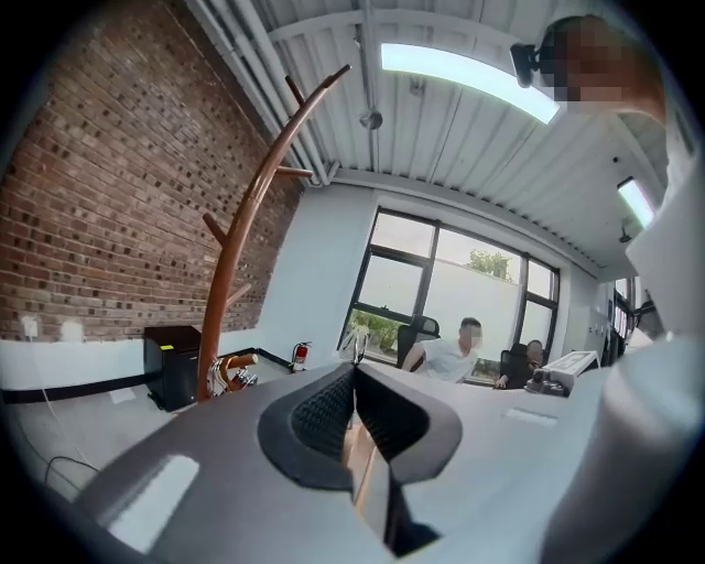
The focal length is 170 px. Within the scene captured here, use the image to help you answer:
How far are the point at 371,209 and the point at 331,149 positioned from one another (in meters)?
0.997

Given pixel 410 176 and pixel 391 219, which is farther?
pixel 391 219

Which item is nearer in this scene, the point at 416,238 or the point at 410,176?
the point at 410,176

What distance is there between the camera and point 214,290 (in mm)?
222

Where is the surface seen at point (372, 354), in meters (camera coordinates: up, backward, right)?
(-0.985, -2.127, 0.296)

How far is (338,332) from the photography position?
1.962 m

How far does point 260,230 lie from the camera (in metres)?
1.722

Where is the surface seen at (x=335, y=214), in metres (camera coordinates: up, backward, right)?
(0.938, -2.201, -0.217)

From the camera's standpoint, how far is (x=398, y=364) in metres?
1.394

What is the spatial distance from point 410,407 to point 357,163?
2.585 meters

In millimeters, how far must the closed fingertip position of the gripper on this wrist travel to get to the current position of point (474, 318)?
1503

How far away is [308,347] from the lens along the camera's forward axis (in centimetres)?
195.5

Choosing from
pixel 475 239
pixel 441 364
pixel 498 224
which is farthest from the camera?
pixel 475 239

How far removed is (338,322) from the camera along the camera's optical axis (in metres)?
1.983

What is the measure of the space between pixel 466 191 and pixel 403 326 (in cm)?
197.7

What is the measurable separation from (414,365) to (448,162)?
215.7cm

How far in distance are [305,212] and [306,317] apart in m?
1.493

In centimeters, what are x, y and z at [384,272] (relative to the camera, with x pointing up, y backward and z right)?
(12.5, -227.7, 47.3)

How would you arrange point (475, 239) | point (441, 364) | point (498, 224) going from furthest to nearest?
point (475, 239) → point (498, 224) → point (441, 364)

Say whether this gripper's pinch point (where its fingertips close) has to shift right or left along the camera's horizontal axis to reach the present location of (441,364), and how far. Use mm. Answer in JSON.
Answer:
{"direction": "right", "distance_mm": 709}

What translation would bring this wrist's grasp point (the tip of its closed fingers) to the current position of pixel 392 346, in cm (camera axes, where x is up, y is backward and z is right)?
(-83.0, -202.0, 55.8)

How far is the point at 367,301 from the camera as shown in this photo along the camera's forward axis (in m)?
2.252

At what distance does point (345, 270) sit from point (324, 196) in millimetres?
1175

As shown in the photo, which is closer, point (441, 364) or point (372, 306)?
point (441, 364)

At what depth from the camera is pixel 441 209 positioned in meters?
1.973

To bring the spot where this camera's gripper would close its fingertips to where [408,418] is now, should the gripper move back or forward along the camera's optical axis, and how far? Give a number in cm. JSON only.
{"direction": "back", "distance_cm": 4.7}

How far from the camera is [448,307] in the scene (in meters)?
2.082
